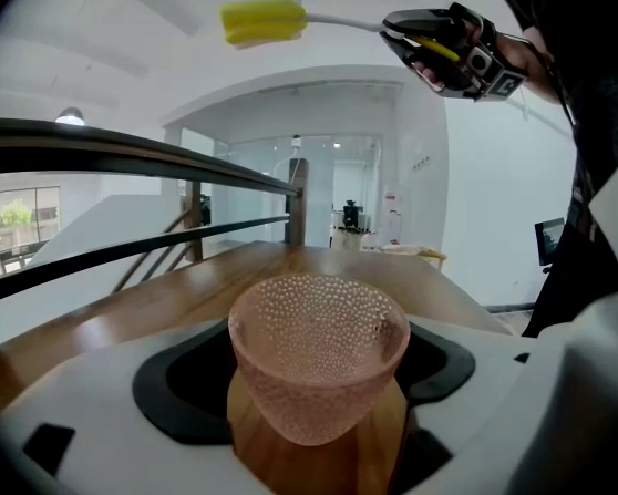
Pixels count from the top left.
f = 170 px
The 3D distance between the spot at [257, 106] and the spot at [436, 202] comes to 157 in.
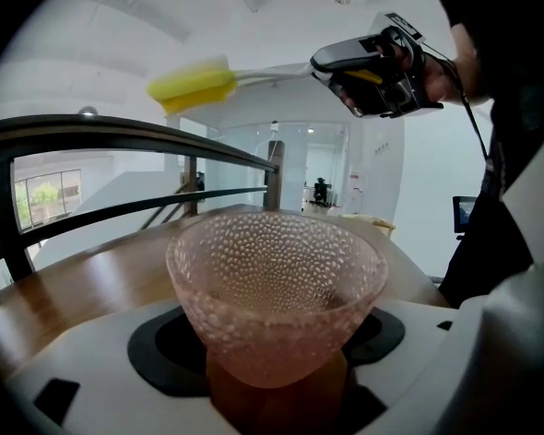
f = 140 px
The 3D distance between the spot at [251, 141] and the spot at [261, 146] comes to 13 in.
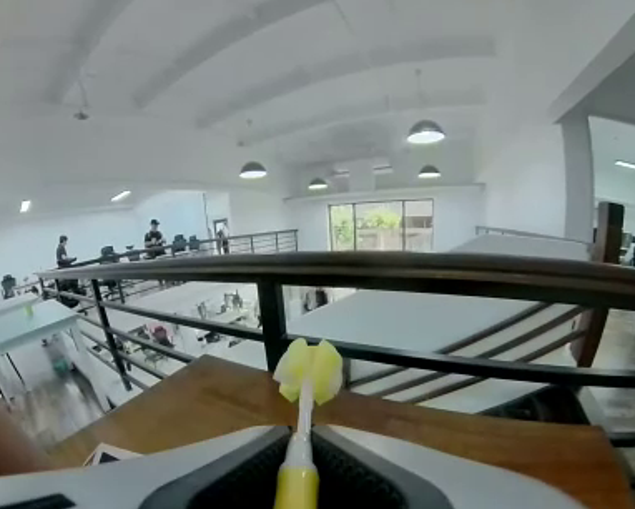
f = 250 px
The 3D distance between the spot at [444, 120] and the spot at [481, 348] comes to 198 in.
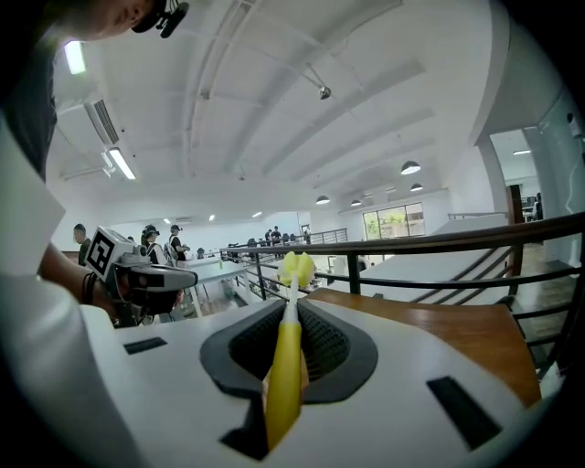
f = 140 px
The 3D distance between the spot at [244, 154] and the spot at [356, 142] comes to 139 in.
